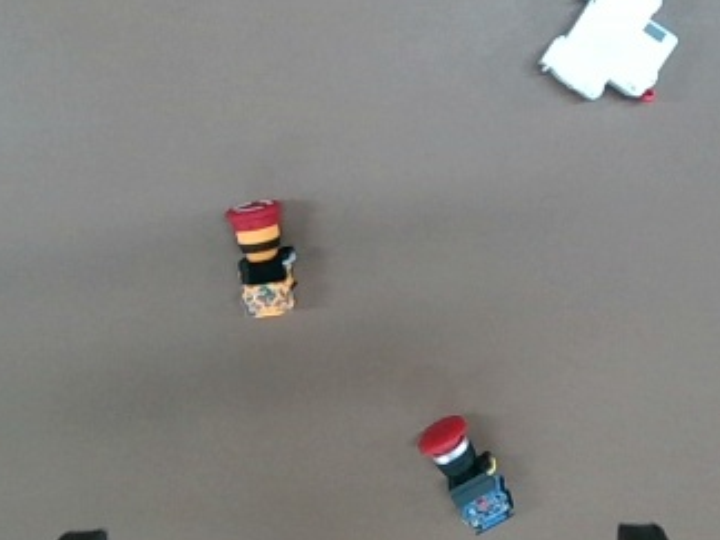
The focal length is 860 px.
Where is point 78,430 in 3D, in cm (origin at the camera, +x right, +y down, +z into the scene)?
(-21.1, 12.0, 66.9)

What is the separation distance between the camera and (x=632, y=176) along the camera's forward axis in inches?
22.81

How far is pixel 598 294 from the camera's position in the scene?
599 millimetres

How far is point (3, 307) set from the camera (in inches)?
25.84

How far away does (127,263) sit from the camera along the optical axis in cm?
63.7

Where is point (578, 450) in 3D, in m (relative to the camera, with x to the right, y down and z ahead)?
(0.160, 0.131, 0.625)

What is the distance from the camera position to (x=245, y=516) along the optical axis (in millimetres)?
668

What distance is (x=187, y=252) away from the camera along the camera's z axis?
2.066 feet

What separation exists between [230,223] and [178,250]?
0.043 m

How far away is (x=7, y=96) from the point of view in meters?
0.622

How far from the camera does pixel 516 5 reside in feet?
1.856

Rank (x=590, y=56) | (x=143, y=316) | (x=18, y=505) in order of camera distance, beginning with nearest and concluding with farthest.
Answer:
(x=590, y=56), (x=143, y=316), (x=18, y=505)

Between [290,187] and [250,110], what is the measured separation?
61 millimetres

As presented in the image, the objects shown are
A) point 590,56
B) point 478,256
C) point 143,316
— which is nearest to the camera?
point 590,56

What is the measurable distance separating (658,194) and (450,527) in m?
0.290

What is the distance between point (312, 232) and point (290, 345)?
86mm

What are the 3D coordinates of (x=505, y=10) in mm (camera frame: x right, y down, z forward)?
(98, -175, 567)

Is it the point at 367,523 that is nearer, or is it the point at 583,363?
the point at 583,363

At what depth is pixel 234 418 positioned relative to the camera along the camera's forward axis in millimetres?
653

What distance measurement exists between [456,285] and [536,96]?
0.143 meters

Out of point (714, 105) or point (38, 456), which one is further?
point (38, 456)

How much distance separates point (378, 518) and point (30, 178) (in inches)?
14.07
